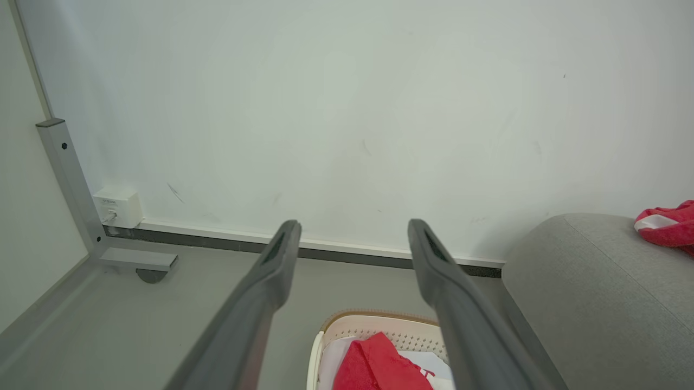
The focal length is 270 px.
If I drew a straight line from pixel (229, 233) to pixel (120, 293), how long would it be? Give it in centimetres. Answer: approx. 28.2 centimetres
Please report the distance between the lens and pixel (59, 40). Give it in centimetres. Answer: approx. 51.2 centimetres
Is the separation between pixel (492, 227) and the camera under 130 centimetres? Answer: yes
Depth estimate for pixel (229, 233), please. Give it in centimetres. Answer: approx. 75.9 centimetres
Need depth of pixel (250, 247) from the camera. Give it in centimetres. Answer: approx. 78.8 centimetres
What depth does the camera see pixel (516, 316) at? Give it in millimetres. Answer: approx. 647 millimetres
